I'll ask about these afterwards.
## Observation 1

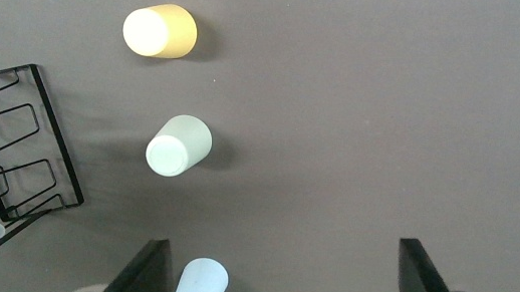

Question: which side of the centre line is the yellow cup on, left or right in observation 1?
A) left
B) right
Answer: A

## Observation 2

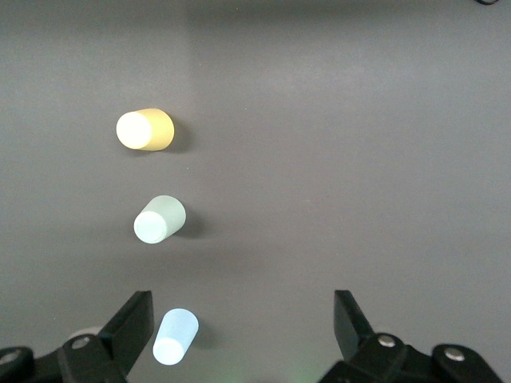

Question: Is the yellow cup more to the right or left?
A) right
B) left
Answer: B

